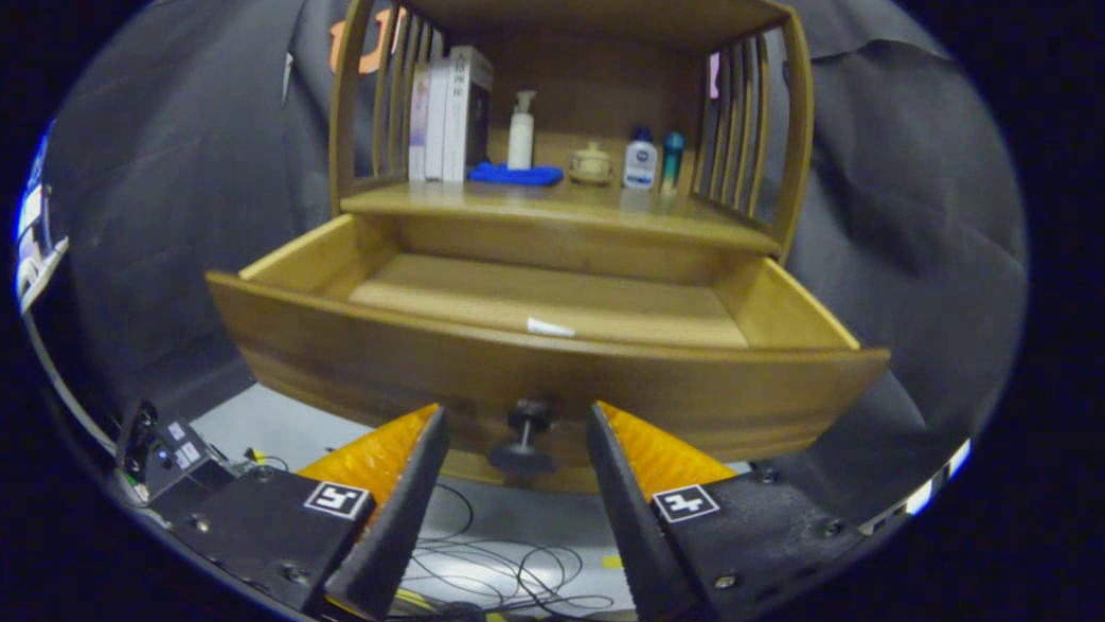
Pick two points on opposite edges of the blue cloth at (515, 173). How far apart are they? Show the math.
True size ~ 14.7 cm
Opposite edges: (472, 171), (562, 177)
Size in pixels = sqrt((562 - 472)**2 + (177 - 171)**2) = 90 px
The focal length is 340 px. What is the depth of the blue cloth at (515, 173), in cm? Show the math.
Distance = focal length * true size / size in pixels = 340 * 14.7 / 90 = 55.5 cm
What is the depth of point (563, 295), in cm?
42.7
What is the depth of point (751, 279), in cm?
34.2
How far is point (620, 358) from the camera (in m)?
0.134
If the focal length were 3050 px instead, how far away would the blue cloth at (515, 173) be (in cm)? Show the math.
Distance = focal length * true size / size in pixels = 3050 * 14.7 / 90 = 498.2 cm
